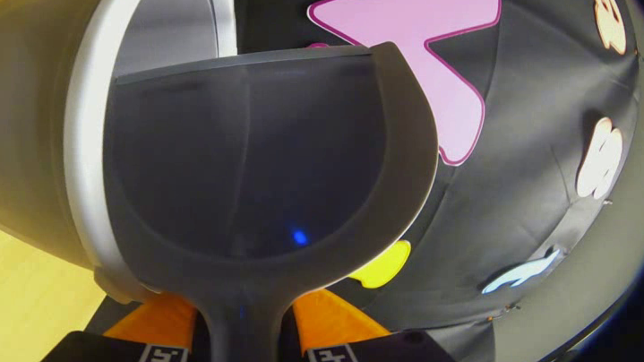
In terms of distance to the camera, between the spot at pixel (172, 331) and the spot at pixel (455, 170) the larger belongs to the spot at pixel (455, 170).
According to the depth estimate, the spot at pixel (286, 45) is 0.419 meters from the camera.
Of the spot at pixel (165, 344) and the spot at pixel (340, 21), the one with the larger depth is the spot at pixel (340, 21).
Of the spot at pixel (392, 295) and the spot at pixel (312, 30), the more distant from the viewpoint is the spot at pixel (392, 295).
